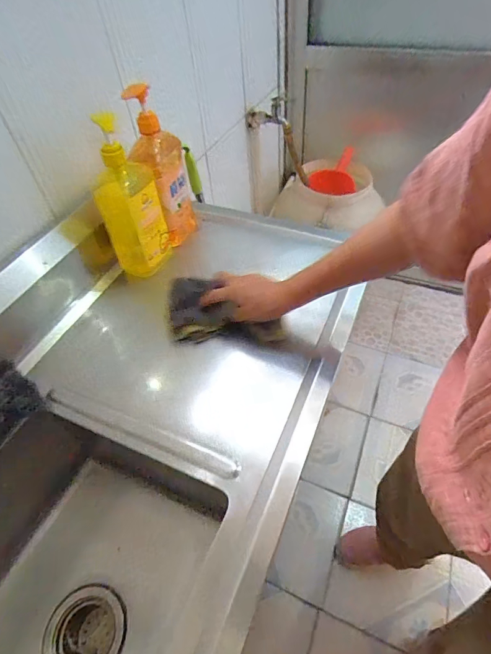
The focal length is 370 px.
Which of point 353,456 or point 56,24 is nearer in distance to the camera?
point 56,24

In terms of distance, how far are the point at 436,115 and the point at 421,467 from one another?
1458 mm

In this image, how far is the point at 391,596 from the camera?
40.74 inches

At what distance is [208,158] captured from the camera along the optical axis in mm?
1214

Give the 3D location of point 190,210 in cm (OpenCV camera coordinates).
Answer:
(-10.9, -23.1, 73.7)

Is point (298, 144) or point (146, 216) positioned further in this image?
point (298, 144)

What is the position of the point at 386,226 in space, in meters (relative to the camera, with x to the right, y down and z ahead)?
(0.174, -0.124, 0.459)

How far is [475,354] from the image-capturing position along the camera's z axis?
0.848 ft

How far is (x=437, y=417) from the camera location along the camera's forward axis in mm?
372

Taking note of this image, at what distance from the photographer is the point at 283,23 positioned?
121.6cm

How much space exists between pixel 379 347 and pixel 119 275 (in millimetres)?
1218

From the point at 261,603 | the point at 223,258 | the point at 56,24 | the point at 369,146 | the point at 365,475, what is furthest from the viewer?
the point at 369,146

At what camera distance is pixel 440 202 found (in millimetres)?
326

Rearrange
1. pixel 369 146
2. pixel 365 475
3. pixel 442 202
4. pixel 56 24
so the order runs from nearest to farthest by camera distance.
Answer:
pixel 442 202 < pixel 56 24 < pixel 365 475 < pixel 369 146

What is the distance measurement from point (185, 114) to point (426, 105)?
86.1cm

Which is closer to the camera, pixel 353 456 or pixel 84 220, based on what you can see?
pixel 84 220

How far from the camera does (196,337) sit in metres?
0.589

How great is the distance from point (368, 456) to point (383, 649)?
1.623ft

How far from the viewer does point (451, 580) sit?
1038mm

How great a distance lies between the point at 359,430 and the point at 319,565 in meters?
0.461

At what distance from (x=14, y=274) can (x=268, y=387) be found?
0.774m

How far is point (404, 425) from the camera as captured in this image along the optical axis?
130.4 centimetres

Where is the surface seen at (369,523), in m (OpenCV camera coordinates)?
(0.375, 0.595, 1.130)
